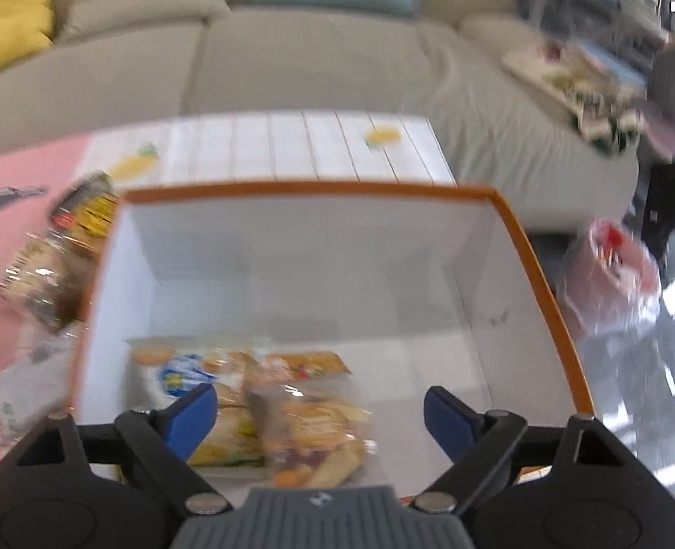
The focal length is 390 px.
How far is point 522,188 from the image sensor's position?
72.7 centimetres

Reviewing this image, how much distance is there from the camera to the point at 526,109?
699 mm

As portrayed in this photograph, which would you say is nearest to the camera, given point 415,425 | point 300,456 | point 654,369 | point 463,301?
point 300,456

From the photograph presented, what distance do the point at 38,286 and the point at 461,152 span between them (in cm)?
67.2

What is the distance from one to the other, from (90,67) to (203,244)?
62.9 centimetres

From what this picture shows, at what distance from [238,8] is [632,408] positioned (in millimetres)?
1476

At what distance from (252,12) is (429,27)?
17.92 inches

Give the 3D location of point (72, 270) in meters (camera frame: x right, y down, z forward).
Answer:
(-0.253, -0.008, 0.311)

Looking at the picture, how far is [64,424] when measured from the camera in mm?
70

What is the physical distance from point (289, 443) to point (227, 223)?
0.169 metres

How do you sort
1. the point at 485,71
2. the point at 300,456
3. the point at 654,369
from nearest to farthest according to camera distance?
the point at 300,456
the point at 485,71
the point at 654,369

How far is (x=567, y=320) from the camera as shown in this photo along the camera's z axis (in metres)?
0.819

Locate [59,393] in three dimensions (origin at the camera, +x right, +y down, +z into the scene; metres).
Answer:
(-0.219, 0.090, 0.240)

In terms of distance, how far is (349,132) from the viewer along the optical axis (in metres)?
0.526

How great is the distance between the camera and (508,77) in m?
0.787

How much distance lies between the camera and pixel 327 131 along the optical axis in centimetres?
52.0

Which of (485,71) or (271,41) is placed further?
(485,71)

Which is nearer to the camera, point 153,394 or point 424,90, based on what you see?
point 153,394

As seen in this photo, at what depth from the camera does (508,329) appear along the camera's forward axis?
29.0 cm

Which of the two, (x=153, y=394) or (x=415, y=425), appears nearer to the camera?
(x=153, y=394)

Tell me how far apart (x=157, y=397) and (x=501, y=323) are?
263 mm

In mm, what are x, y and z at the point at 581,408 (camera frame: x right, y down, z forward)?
(156, 82, 203)

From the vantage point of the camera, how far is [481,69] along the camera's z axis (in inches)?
29.59
